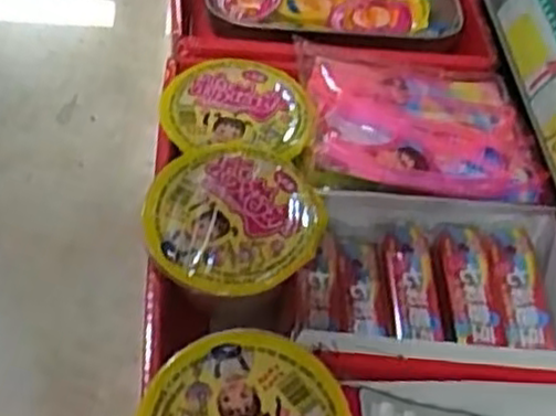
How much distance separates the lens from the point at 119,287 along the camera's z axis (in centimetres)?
54.4

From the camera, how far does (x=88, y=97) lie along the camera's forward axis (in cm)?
66.6

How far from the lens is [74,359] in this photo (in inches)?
19.70

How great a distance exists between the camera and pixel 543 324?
43.3 centimetres

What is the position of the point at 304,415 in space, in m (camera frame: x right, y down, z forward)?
(0.011, 0.092, 0.365)

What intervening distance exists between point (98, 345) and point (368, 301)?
0.574 feet

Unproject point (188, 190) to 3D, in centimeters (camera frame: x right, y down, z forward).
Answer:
(-4.9, -1.0, 43.8)

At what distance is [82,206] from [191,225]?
0.185 meters

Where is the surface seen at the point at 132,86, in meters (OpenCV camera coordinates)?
(-0.125, -0.104, 0.683)

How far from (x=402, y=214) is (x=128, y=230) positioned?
0.201 metres

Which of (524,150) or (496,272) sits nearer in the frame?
(496,272)

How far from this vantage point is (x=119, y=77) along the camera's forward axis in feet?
2.262

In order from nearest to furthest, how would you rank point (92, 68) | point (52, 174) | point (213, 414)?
1. point (213, 414)
2. point (52, 174)
3. point (92, 68)

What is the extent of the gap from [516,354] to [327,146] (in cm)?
15.3

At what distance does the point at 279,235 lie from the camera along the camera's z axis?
426 millimetres

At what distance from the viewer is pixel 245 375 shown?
37.2cm

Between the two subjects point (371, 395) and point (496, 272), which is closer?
point (371, 395)

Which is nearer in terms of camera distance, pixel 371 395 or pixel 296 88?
pixel 371 395

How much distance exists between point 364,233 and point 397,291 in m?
0.053

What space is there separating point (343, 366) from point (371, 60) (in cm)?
23.4

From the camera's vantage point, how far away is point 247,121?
19.70 inches

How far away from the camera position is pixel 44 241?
0.559 m

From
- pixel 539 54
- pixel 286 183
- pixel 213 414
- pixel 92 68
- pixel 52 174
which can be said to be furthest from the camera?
pixel 92 68
